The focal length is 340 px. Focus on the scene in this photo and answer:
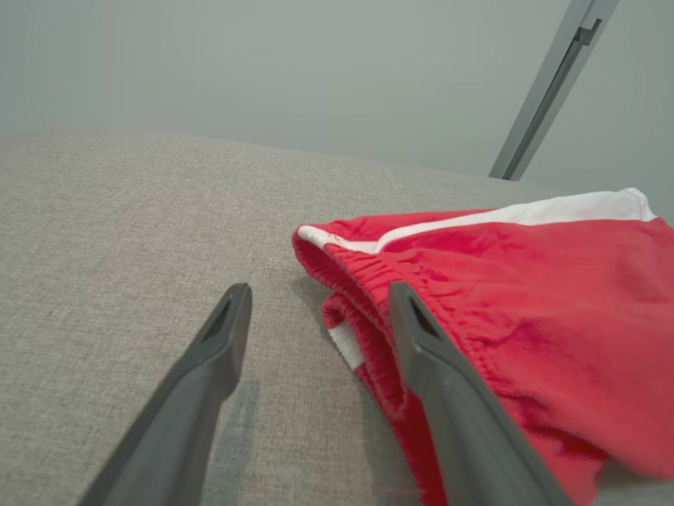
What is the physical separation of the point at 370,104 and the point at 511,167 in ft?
0.964

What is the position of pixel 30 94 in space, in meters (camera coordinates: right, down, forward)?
(-0.515, -0.268, 0.556)

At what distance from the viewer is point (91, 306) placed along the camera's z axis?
0.152 metres

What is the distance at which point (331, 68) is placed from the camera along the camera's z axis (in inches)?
21.21

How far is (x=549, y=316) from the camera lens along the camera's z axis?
0.474ft

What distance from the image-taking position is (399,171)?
0.326m

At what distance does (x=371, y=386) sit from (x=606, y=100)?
0.678 metres

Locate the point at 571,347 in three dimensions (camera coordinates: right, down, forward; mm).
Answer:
(96, 39, 140)

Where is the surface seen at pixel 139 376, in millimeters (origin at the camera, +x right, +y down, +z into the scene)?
(-78, 49, 130)

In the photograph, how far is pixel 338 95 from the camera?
1.848ft

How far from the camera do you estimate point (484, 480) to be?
5.4 cm

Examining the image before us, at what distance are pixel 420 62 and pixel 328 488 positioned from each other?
0.573 metres

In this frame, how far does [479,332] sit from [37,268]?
0.697 feet

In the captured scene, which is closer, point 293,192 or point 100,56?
point 293,192

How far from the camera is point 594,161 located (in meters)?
0.635

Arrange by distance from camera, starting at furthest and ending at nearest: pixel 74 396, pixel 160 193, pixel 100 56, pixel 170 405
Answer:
pixel 100 56 > pixel 160 193 > pixel 74 396 > pixel 170 405

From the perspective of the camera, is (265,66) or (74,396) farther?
(265,66)

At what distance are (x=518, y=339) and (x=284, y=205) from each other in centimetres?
16.2

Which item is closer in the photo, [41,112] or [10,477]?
[10,477]

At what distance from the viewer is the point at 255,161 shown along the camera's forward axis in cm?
29.5

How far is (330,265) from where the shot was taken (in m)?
0.155

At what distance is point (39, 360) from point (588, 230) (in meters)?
0.305

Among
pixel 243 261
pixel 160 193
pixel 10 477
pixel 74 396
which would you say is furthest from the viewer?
pixel 160 193
